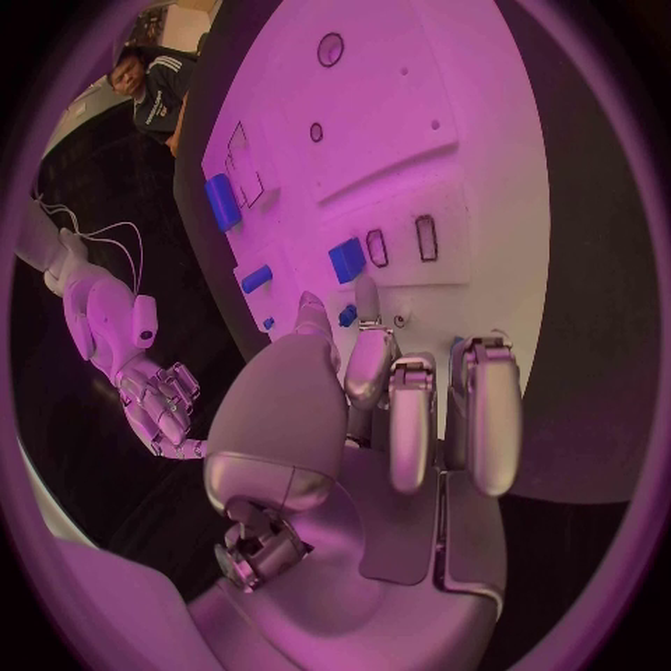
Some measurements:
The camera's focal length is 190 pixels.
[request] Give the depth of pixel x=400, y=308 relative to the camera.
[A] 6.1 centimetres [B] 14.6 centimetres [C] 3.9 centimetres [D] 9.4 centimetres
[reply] B
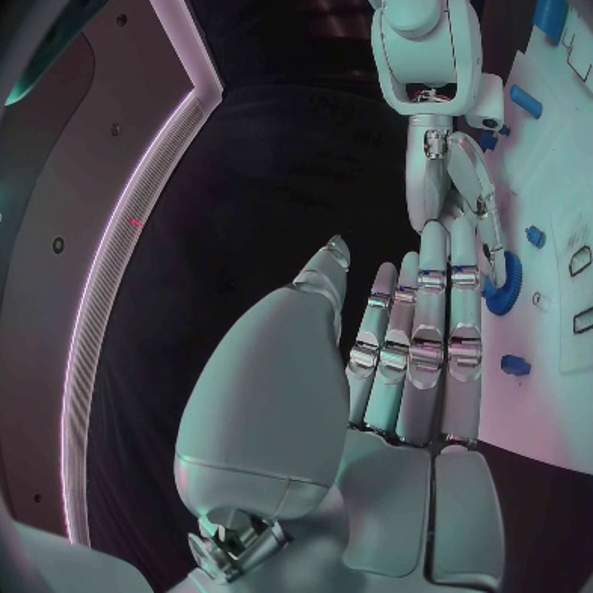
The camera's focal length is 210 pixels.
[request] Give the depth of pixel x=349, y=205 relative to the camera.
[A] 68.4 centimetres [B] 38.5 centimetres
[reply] A
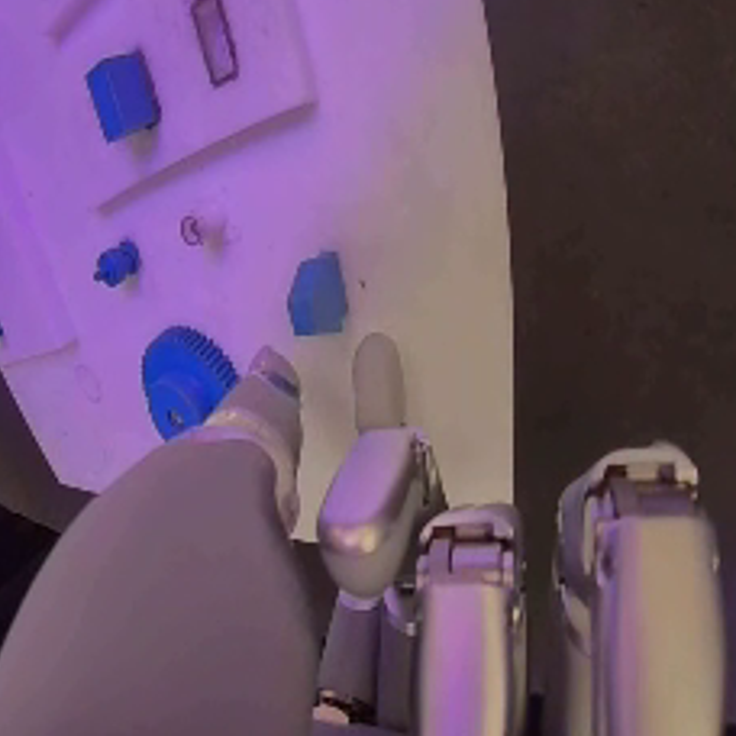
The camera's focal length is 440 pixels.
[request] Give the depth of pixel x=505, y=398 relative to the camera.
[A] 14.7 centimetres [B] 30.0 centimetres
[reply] A
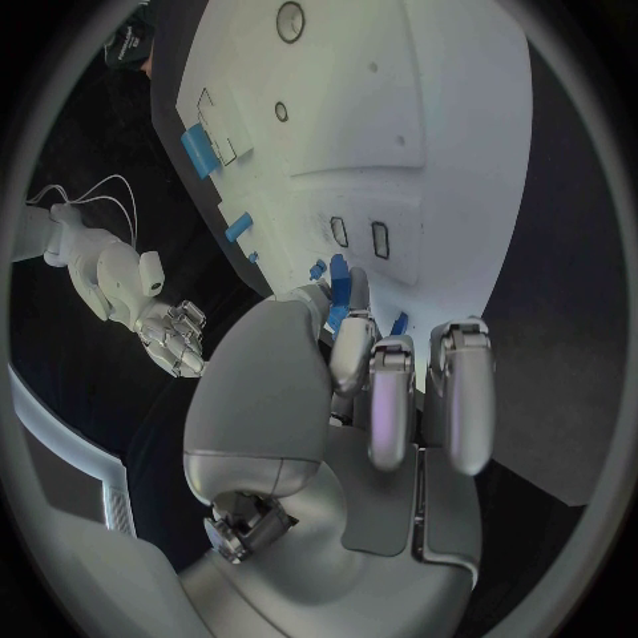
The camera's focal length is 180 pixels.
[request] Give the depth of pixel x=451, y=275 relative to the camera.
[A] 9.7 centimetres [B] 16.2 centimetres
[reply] A
